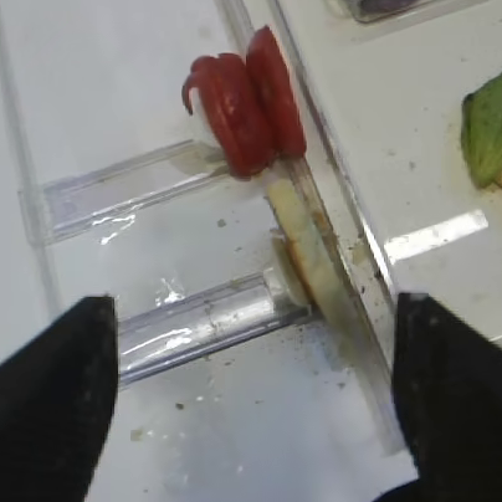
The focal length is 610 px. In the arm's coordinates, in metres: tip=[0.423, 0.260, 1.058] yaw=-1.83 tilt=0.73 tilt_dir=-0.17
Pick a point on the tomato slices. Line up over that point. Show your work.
Tomato slices: pixel (242, 107)
Spot straight below the gripper: (285, 392)
Gap right in the image ~ -0.018 m
Gap up in the image ~ 0.154 m
Image right, in the arm's axes = (cos(yaw), sin(yaw)) = (cos(-1.83), sin(-1.83)) = (-0.256, -0.967)
Image up, in the arm's axes = (-sin(yaw), cos(yaw)) = (0.967, -0.256)
Move = gap right * image right + gap up * image up = -0.018 * (-0.256, -0.967) + 0.154 * (0.967, -0.256) = (0.154, -0.022) m
Goal = tip + move = (0.423, 0.260) + (0.154, -0.022) = (0.577, 0.238) m
Length of the move = sqrt(0.154**2 + (-0.022)**2) = 0.156 m
Lined up before the move (within 0.02 m)? 0.156 >= 0.02, so no
